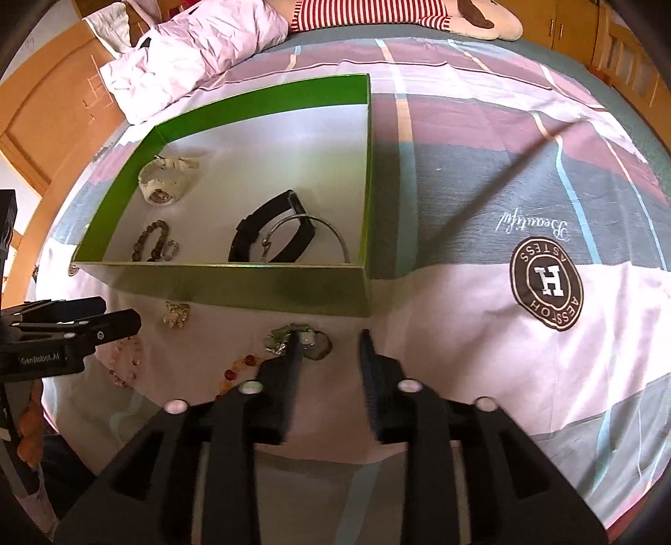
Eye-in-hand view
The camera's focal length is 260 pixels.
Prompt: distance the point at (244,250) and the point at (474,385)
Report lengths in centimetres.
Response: ~19.1 cm

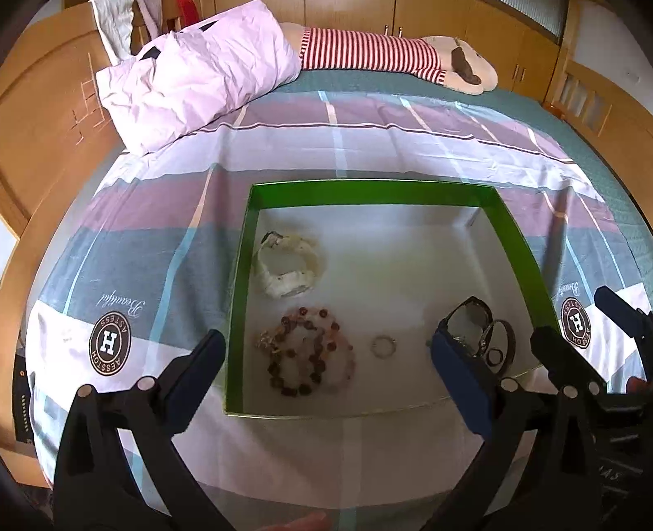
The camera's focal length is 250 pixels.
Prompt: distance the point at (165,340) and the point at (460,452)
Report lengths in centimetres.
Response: ~31.0 cm

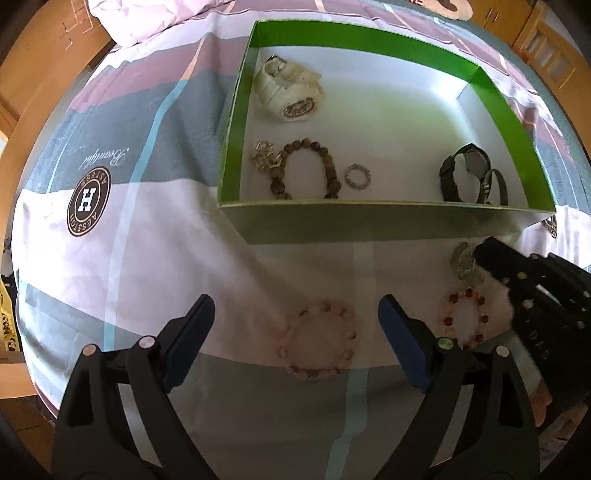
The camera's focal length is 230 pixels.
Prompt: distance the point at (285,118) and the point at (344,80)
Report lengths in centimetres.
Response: ~10.3 cm

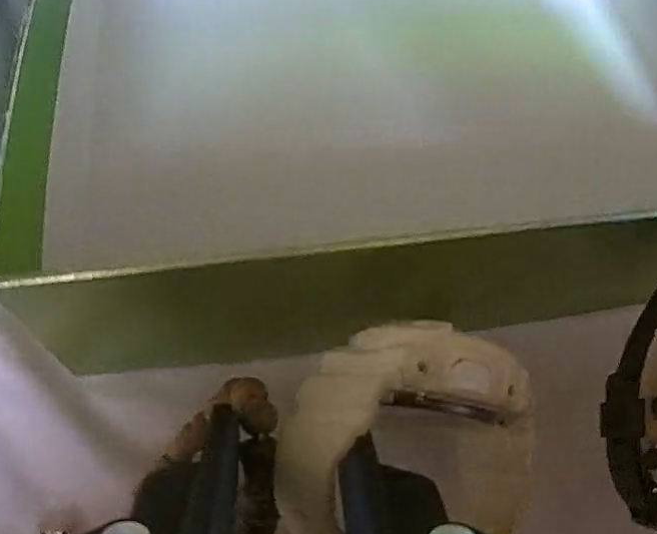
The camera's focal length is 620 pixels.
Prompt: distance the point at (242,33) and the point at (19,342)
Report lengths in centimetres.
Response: ~16.1 cm

